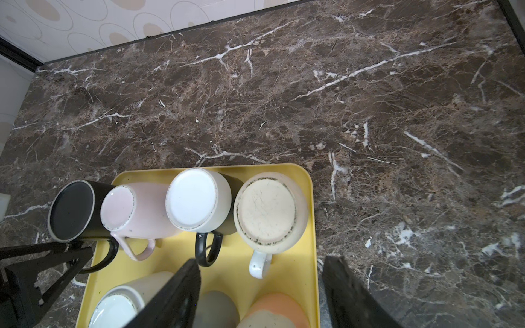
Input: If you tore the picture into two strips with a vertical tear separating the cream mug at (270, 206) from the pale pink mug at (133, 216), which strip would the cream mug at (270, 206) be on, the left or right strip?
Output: Right
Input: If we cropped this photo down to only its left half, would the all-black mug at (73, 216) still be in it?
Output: Yes
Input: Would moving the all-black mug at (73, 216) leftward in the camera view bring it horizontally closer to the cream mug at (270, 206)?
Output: No
